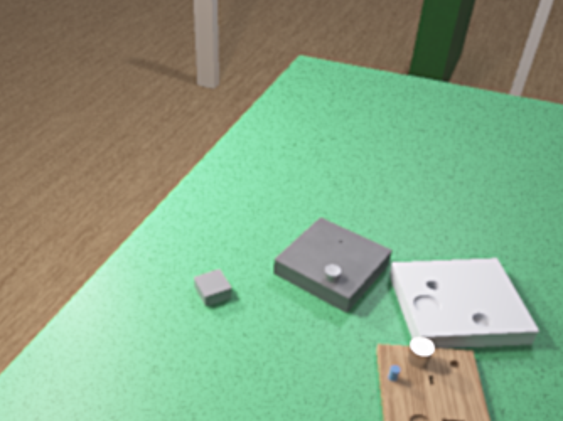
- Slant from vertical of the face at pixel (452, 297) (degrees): 90°
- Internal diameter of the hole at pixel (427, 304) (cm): 3.3 centimetres
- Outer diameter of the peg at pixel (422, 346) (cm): 2.3 centimetres
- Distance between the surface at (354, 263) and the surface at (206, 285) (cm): 19.2 centimetres
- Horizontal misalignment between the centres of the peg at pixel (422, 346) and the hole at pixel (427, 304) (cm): 7.7 centimetres
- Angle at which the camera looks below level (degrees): 38°
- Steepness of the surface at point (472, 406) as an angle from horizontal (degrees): 0°
